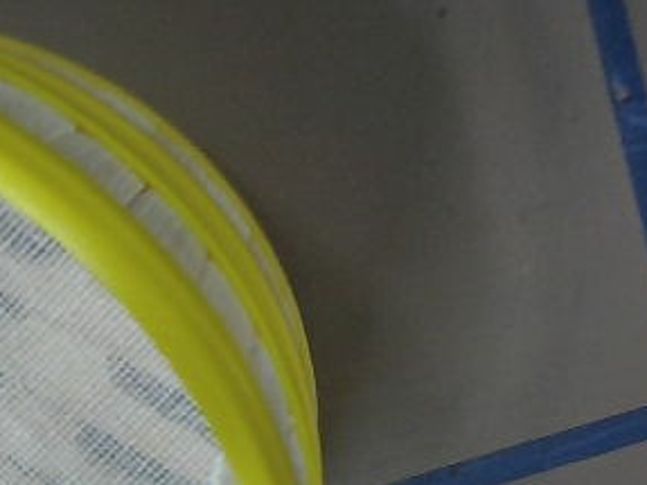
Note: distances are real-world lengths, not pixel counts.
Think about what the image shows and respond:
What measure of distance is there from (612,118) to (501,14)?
4.1 centimetres

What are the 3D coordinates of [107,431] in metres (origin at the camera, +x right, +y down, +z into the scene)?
(-0.042, 0.036, 0.202)

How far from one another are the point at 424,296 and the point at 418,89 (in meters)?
0.057

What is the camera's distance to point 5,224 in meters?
0.192

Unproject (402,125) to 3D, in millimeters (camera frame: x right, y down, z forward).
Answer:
(21, -31, 281)

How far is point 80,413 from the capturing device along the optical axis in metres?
0.201

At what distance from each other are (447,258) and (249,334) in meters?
0.121

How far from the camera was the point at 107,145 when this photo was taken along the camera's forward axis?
0.602 feet

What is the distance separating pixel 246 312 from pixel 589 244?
133 millimetres

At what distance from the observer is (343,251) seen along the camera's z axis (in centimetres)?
28.6

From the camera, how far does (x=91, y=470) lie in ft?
0.669

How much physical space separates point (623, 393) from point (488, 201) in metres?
0.068

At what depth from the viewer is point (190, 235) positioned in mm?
183

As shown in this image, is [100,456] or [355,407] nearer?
[100,456]

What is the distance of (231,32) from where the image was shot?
0.900ft

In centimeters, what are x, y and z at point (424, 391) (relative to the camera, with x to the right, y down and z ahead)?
(2.8, 4.2, 29.4)

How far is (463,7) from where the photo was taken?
0.276 meters

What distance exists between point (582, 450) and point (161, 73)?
0.157 meters

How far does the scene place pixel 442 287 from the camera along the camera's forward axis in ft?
0.948

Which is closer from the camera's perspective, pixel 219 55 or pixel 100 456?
pixel 100 456
